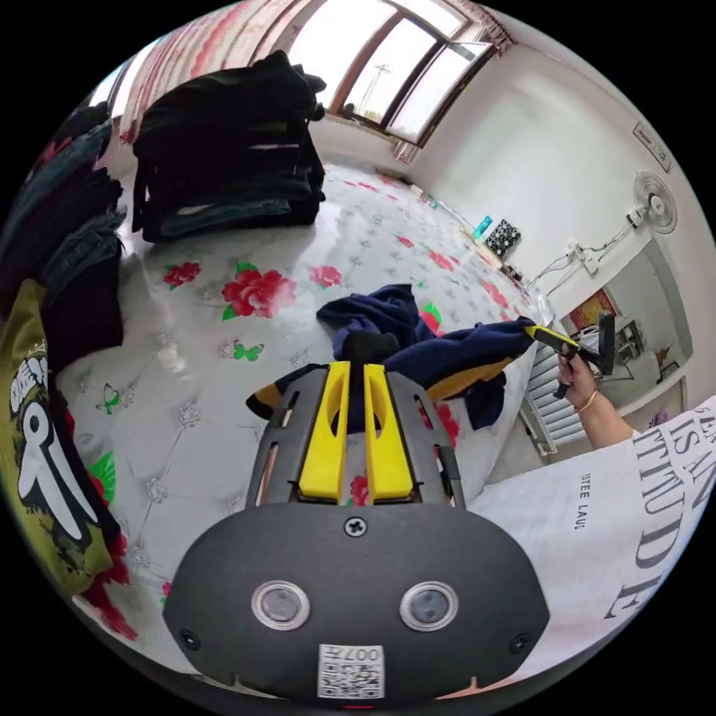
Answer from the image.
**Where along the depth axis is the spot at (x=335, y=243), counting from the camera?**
499 mm

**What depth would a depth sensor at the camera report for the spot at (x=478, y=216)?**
1365 mm

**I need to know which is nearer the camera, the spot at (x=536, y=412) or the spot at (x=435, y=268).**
the spot at (x=435, y=268)

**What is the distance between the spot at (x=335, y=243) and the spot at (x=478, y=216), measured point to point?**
1676 mm

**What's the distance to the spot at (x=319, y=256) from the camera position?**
448 mm

